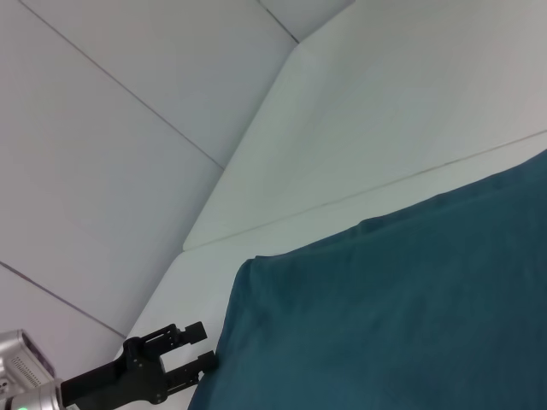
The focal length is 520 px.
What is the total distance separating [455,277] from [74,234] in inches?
27.06

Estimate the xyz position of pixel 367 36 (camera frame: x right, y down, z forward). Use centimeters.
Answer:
(15.0, -29.0, 88.3)

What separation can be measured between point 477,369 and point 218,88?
864mm

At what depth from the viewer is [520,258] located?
356mm

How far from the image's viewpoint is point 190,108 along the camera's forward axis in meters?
1.04

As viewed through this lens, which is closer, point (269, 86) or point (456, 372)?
point (456, 372)

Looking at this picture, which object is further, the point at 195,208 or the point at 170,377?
the point at 195,208

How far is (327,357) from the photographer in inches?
17.65

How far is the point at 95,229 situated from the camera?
90.4cm

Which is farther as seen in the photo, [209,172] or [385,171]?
[209,172]

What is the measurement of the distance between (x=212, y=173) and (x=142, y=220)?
0.18m

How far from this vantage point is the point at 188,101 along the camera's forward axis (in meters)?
1.04

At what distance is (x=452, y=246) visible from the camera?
0.41 meters

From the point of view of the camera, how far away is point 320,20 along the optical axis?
3.723ft

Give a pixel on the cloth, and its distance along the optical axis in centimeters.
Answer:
(402,316), 40.8 centimeters

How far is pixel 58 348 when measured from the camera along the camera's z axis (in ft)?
2.80

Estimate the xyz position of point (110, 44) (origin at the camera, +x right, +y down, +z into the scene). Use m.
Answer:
(-0.306, -0.296, 0.953)

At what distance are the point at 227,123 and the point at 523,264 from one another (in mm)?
809
